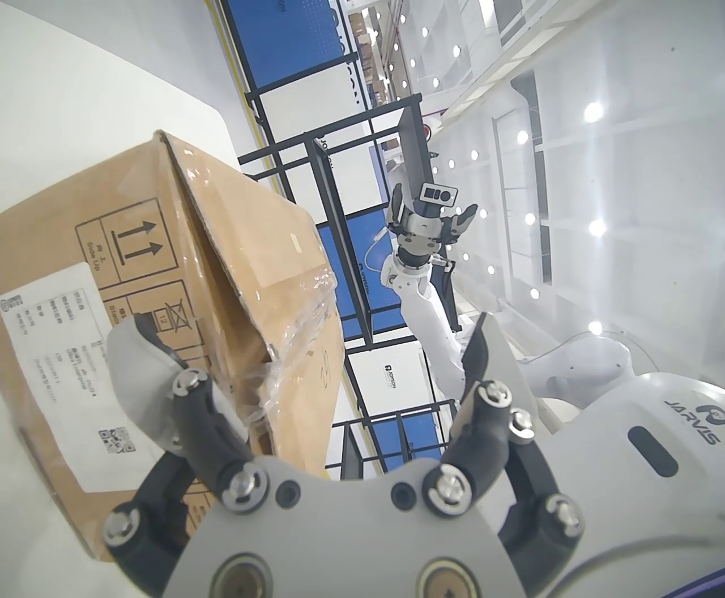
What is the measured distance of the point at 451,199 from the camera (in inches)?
19.09

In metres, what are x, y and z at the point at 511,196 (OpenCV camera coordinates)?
(2.798, -1.826, 4.497)

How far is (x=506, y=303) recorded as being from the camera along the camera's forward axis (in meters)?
5.029

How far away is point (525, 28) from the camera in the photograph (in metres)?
3.000

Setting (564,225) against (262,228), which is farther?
(564,225)

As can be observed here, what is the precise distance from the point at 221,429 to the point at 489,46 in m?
5.554

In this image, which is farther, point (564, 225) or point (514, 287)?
point (514, 287)

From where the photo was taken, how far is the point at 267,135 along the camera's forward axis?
2.669 metres

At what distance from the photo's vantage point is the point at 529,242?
4522 millimetres

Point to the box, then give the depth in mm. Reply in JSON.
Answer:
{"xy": [141, 255], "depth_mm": 115}

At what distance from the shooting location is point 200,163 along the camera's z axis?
0.123 meters

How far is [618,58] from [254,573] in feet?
17.050

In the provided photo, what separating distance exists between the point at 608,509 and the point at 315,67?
128.29 inches

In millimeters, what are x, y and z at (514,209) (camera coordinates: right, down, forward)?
(2879, -1608, 4539)

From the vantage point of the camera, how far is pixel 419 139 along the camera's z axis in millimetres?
793

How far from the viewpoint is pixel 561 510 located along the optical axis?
0.061 meters

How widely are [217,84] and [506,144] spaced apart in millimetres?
4402

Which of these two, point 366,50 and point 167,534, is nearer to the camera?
point 167,534
